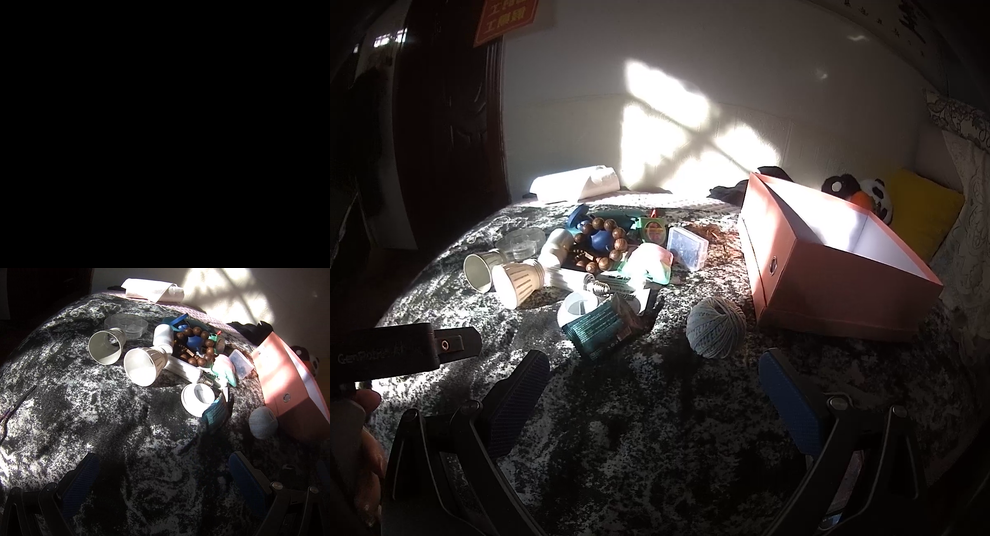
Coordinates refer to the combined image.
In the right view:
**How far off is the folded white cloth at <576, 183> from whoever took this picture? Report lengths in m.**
Approximately 0.614 m.

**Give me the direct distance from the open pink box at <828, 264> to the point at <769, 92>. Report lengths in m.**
Approximately 0.674 m.

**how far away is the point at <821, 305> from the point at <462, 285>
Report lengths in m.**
Approximately 0.532 m.

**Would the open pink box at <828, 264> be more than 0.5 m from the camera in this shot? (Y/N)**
N.

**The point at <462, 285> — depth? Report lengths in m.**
Approximately 0.332 m.

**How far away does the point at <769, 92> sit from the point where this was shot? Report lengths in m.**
Approximately 0.568 m.

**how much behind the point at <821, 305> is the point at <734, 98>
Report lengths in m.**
Approximately 0.333 m.

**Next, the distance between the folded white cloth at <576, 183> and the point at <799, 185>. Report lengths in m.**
Approximately 0.545 m.

